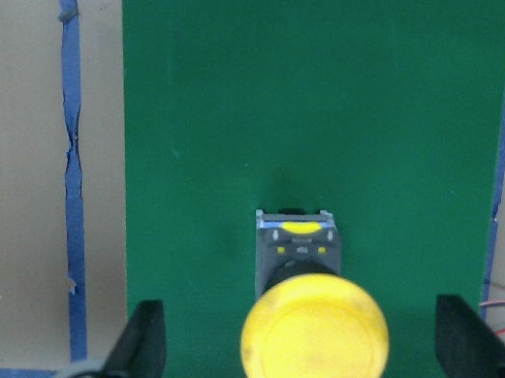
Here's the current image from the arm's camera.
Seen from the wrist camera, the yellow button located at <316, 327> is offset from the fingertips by 0.4 cm to the right.
